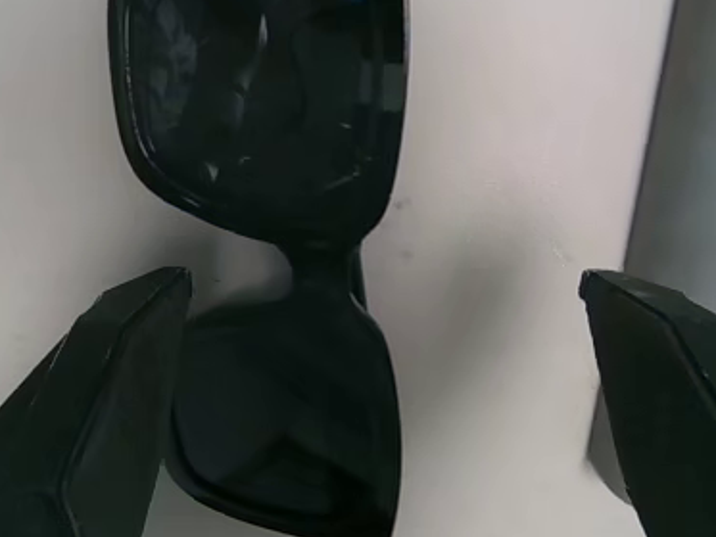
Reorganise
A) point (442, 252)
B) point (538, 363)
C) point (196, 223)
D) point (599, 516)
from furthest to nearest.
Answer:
point (599, 516) > point (538, 363) > point (442, 252) > point (196, 223)

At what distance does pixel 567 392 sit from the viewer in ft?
0.658

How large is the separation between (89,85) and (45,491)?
81 mm

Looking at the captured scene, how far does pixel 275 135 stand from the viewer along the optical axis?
127 mm

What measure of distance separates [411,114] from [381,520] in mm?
87

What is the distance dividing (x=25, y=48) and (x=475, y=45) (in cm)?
8.5

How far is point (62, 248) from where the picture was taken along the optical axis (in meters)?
0.142

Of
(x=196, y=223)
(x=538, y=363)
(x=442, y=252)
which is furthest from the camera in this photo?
(x=538, y=363)

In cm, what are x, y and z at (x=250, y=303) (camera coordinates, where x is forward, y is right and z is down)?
(15.6, -2.2, 0.7)

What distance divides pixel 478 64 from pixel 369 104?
0.041m

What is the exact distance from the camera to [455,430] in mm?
194

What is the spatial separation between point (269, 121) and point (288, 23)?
0.017m

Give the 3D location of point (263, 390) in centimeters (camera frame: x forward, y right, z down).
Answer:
(15.5, -1.9, 2.5)

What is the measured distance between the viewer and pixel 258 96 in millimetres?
125

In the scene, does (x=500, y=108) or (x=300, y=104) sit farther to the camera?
(x=500, y=108)

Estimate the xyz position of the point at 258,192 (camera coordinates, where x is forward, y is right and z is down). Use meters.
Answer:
(0.132, -0.018, -0.013)

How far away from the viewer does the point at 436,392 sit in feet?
0.613

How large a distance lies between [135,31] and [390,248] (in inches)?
2.77

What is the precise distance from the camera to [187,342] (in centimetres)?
15.5

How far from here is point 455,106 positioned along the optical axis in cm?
15.6

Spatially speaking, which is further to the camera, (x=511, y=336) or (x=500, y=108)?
(x=511, y=336)

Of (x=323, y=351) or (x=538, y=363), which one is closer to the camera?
(x=323, y=351)

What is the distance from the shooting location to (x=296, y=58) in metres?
0.121
